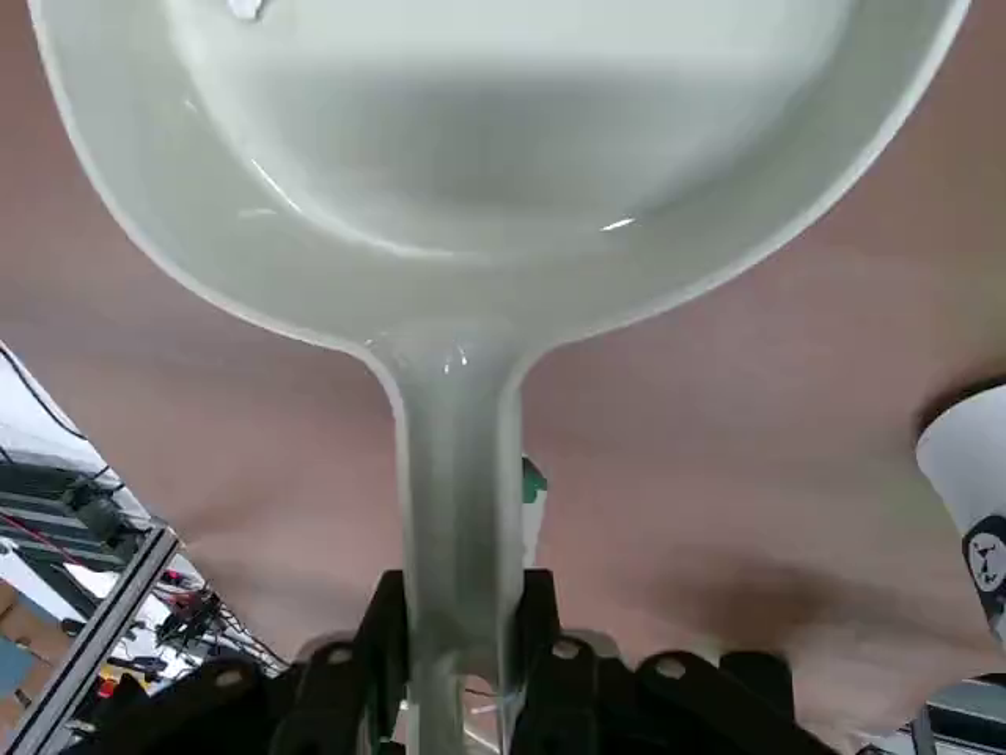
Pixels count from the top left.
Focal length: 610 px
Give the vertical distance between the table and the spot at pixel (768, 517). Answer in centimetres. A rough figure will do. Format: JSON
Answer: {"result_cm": 0}
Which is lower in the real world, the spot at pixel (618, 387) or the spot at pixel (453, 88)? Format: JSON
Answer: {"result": "spot at pixel (618, 387)"}
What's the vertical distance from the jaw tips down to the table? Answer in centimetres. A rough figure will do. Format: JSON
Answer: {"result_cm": 30}
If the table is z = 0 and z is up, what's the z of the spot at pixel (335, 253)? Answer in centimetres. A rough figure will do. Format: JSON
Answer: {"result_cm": 23}
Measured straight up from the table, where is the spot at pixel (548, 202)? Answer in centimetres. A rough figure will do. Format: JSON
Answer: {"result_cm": 20}
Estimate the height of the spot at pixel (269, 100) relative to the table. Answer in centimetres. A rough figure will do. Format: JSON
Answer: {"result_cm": 20}
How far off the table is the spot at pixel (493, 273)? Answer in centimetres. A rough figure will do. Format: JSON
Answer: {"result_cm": 22}
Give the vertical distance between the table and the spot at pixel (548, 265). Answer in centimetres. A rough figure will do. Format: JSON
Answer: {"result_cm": 22}
